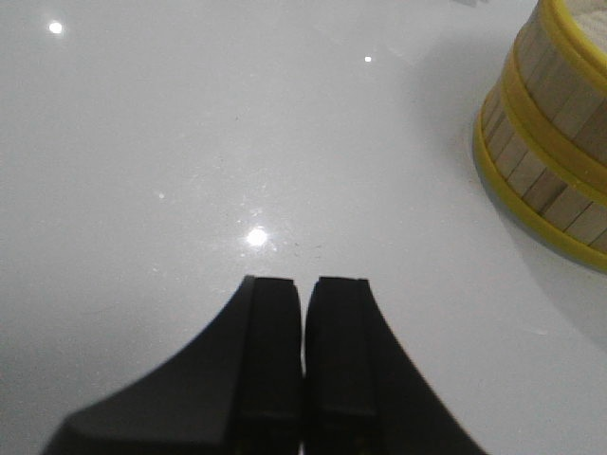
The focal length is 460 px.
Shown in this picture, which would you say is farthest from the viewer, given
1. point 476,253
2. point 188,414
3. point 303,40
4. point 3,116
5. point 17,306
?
point 303,40

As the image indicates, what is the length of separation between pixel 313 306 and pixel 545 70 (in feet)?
0.894

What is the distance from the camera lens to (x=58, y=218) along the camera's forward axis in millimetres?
313

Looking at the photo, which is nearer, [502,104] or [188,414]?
[188,414]

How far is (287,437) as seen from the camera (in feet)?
0.238

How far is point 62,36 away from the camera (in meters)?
0.423

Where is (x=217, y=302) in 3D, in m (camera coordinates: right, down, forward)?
(-0.054, 0.060, 0.288)

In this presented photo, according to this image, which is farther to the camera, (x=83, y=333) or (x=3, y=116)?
(x=3, y=116)

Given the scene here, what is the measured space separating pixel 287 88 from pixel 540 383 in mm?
293

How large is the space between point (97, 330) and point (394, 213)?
0.211 meters

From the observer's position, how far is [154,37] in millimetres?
436

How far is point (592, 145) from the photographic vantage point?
28.4cm

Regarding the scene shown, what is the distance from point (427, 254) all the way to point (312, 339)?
24.8 centimetres

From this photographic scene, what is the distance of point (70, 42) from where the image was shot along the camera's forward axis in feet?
1.378

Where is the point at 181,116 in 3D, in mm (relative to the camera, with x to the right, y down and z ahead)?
(-100, -74, 380)

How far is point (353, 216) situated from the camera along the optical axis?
1.109ft

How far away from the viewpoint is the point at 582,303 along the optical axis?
31.5 cm

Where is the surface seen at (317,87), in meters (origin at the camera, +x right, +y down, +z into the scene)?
(0.012, -0.107, 0.418)

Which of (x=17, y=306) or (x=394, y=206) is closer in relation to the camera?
(x=17, y=306)

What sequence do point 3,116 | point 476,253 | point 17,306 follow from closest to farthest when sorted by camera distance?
point 17,306, point 476,253, point 3,116

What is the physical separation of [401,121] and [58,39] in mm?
315

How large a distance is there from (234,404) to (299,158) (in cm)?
30.3

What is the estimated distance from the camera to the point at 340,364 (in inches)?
3.21
